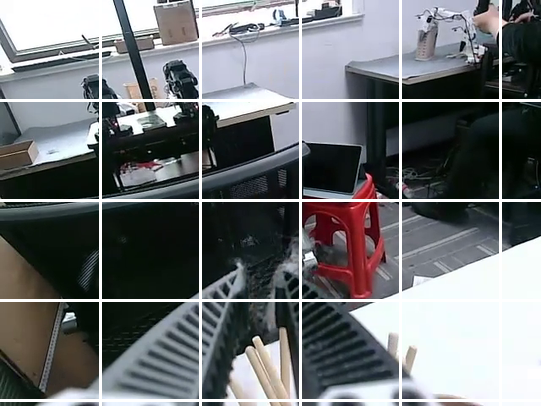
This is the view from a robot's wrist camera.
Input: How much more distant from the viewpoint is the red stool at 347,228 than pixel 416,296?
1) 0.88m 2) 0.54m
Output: 1)
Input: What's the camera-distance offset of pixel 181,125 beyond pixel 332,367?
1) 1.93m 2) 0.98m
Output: 2)
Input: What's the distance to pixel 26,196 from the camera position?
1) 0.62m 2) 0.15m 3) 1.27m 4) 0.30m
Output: 3)
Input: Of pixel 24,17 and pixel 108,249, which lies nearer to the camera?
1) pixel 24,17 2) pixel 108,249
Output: 2)
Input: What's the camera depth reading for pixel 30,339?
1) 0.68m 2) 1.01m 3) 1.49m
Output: 2)
